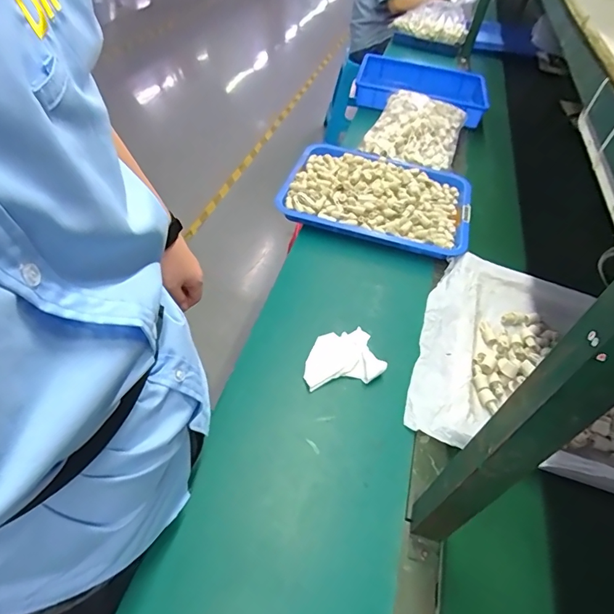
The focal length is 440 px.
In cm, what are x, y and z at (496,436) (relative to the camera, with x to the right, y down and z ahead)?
(17.1, 11.6, 39.3)

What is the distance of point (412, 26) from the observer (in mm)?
2166

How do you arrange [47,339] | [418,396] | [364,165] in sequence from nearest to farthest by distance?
[47,339]
[418,396]
[364,165]

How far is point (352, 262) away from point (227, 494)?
0.518 meters

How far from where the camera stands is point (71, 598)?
412mm

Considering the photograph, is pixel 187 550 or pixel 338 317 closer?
pixel 187 550

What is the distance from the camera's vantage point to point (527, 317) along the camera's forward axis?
0.840 meters

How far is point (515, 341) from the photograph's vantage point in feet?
2.606

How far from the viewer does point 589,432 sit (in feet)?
2.256

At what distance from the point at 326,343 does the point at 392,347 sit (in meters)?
0.118

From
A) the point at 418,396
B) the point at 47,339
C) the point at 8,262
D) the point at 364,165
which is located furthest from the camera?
the point at 364,165

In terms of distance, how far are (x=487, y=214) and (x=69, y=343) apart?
52.85 inches

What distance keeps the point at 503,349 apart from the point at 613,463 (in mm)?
229

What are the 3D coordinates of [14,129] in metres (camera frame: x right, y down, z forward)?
(-0.130, -0.079, 0.194)

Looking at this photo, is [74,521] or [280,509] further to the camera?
[280,509]

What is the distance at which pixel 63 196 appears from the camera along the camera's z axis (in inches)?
8.83

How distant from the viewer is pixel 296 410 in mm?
675

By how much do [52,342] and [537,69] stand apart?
253.6cm

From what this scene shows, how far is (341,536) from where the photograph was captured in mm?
568

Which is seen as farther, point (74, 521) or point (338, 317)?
point (338, 317)

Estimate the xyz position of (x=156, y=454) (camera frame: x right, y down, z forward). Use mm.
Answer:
(-120, 118, 350)

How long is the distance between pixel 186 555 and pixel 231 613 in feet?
0.287

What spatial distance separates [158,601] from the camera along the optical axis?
532 mm
